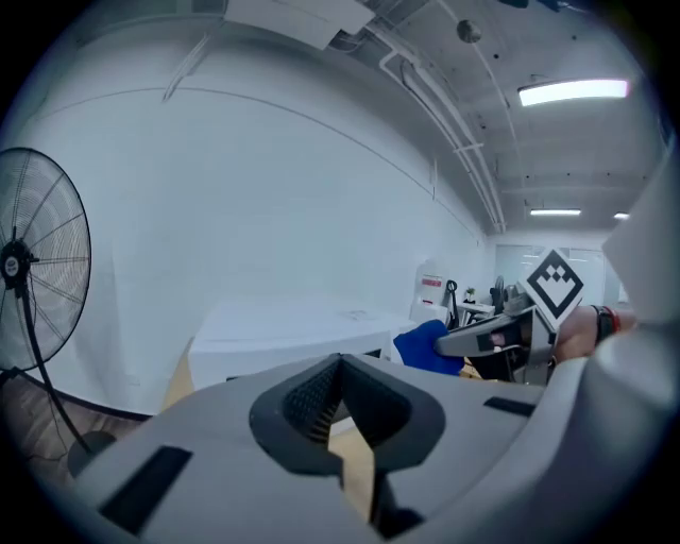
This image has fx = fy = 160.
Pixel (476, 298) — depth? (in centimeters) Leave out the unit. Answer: 279.6
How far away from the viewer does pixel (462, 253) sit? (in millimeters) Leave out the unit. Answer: 2397
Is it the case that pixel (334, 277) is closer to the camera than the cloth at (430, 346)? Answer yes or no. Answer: no
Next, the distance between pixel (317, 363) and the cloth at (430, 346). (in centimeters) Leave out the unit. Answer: 18.1
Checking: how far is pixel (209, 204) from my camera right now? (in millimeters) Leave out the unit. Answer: 656
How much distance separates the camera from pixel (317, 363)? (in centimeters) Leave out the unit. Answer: 7.4
